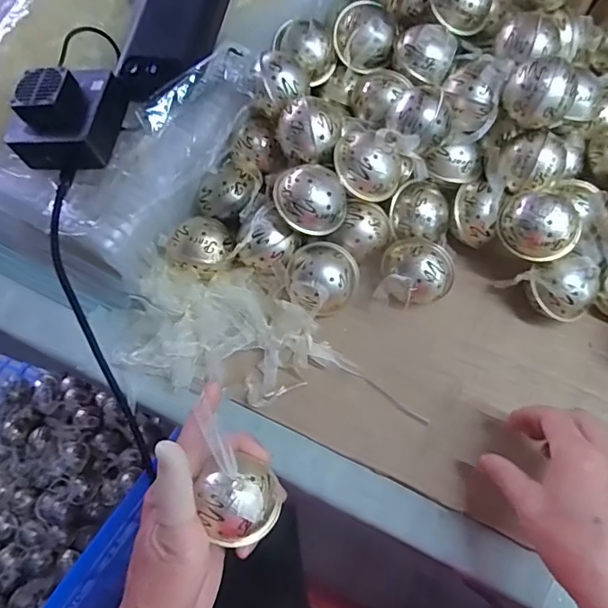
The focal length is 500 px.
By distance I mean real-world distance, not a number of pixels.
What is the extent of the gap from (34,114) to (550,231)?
0.408m

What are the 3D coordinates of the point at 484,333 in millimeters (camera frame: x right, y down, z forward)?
(153, 25, 426)

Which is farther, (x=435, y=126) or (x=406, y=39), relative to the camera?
(x=406, y=39)

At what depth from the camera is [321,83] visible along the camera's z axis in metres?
0.482

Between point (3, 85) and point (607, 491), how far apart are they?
0.542 m

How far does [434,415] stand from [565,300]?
13.8 centimetres

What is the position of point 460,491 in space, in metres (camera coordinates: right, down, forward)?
(0.119, 0.143, 0.383)

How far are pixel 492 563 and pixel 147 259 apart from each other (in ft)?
1.175

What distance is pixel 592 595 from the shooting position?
0.883 ft

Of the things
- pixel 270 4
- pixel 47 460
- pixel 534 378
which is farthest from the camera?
pixel 47 460

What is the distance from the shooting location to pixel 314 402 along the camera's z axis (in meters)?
0.409

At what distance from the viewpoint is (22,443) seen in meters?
1.019

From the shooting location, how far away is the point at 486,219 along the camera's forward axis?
0.424 meters

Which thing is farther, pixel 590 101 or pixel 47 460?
pixel 47 460

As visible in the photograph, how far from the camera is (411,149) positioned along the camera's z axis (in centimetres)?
39.4

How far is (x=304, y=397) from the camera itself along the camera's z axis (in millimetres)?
410

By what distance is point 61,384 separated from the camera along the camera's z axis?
1.091m

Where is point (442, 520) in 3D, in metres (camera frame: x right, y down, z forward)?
(0.104, 0.162, 0.377)

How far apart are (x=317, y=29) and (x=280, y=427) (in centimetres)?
35.0

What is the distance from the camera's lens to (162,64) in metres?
0.425

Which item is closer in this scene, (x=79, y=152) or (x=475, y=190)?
(x=79, y=152)

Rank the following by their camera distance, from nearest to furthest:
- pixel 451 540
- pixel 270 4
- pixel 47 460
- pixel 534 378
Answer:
pixel 451 540 → pixel 534 378 → pixel 270 4 → pixel 47 460

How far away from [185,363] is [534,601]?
1.022 feet
